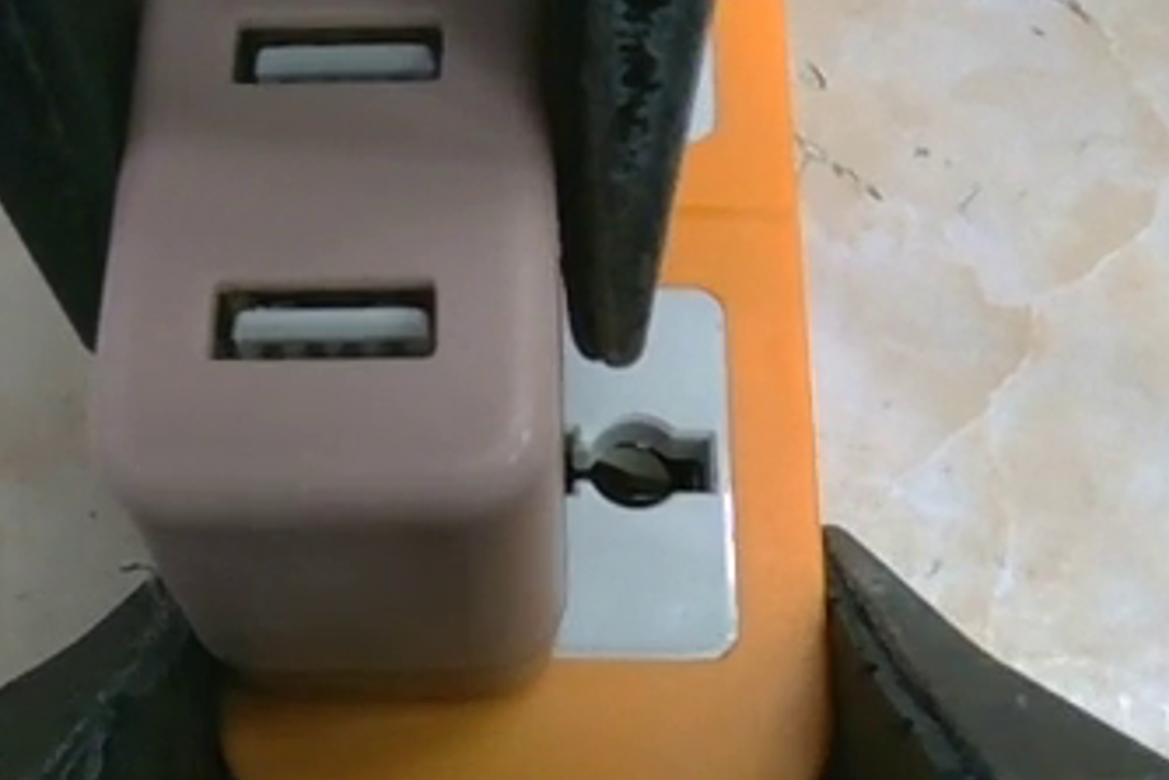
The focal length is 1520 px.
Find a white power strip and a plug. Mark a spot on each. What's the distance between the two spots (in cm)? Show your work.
White power strip: pixel (652, 557), depth: about 12.0 cm
Plug: pixel (334, 313), depth: about 8.4 cm
Gap across the image: about 2.7 cm
Depth gap = 12.0 - 8.4 = 3.6 cm
Total distance = sqrt(gap across the image^2 + depth gap^2) = sqrt(2.7^2 + 3.6^2) = 4.5 cm
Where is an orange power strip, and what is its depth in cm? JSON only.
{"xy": [610, 778], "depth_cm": 11.4}
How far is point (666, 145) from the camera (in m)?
0.09
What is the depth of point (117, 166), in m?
0.09
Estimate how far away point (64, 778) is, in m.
0.09
